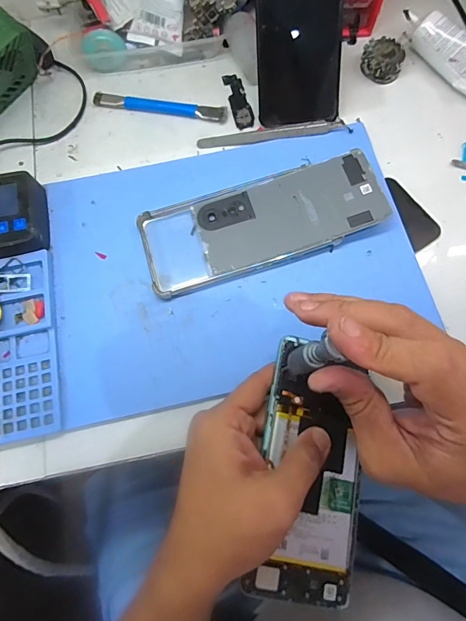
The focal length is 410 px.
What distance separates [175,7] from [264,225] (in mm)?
239

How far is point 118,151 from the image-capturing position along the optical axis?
1.287ft

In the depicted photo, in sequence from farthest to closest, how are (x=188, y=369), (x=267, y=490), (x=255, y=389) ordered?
1. (x=188, y=369)
2. (x=255, y=389)
3. (x=267, y=490)

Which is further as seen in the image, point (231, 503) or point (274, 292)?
point (274, 292)

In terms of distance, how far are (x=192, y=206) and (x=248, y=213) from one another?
0.05 m

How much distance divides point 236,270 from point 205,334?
6.0 centimetres

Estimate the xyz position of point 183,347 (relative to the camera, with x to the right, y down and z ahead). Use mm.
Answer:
(-41, 28, 339)

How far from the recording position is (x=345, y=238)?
35.2cm

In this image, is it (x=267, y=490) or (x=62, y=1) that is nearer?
(x=267, y=490)

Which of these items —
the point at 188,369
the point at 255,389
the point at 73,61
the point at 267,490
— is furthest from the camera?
the point at 73,61

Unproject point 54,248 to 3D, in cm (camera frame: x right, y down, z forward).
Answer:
(-15.9, -5.7, 35.9)

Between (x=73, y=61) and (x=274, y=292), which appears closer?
(x=274, y=292)

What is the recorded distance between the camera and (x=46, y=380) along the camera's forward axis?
1.094ft

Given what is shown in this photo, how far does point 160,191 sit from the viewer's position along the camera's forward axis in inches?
14.72

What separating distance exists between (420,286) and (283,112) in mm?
208

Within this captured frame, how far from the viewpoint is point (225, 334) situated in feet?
1.12

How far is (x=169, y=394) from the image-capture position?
33.2 centimetres

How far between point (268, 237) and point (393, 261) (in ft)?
0.36

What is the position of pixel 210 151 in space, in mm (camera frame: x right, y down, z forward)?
(-22, -159, 388)

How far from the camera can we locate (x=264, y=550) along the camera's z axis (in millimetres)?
248

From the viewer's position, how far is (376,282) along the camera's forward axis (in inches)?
13.45

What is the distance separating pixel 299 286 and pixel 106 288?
0.17 metres

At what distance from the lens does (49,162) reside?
391 millimetres
